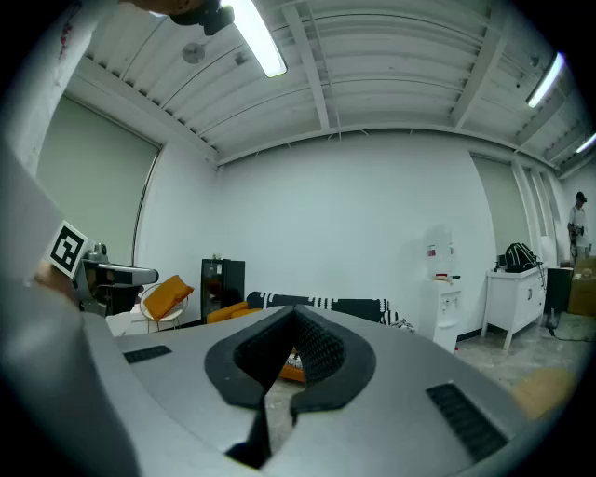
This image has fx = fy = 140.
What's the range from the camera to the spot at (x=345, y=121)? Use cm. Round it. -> 148 centimetres.
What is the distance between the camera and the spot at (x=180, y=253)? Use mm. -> 1641 millimetres.
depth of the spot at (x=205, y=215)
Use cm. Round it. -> 209 centimetres.
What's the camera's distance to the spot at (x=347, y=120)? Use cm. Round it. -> 147 centimetres.
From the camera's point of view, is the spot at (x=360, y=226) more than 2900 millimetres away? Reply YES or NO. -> NO.
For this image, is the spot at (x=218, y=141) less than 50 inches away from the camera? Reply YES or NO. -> NO.
